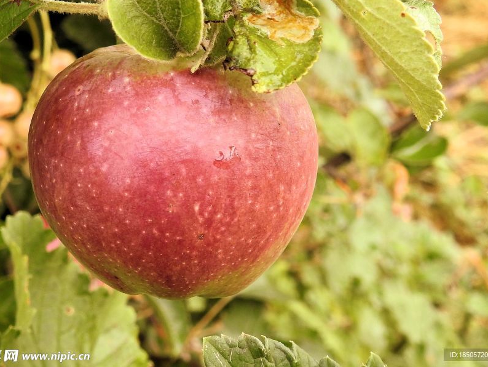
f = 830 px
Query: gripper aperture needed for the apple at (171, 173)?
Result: 74 mm.
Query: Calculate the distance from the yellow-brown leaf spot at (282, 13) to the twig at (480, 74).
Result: 336 mm.
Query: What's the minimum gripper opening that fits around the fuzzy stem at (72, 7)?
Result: 3 mm.
